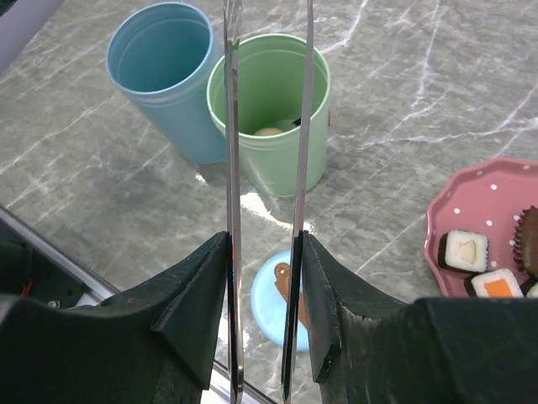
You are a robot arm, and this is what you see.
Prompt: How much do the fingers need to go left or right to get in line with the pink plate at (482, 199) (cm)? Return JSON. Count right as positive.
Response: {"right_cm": 23.8}

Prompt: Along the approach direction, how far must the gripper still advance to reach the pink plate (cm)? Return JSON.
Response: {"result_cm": 15.8}

